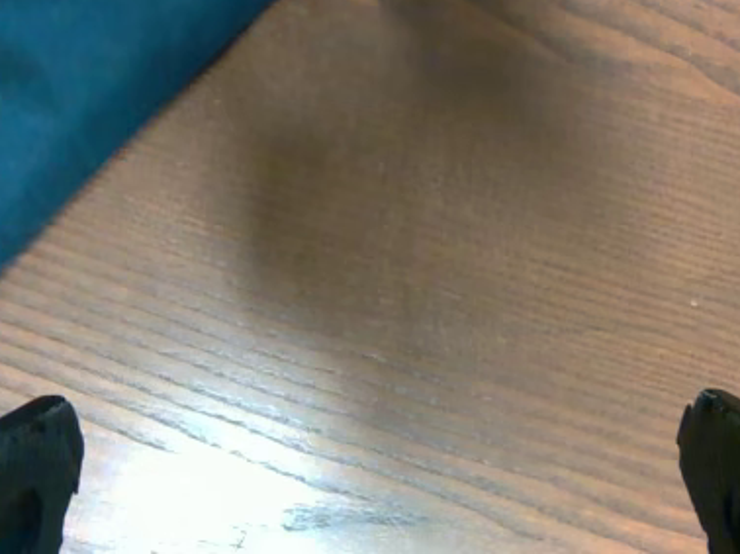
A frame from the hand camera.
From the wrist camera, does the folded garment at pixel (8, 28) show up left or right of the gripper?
left

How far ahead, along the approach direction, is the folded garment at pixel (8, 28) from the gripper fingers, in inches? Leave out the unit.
5.3

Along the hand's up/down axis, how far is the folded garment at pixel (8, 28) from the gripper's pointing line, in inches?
up by 1.3

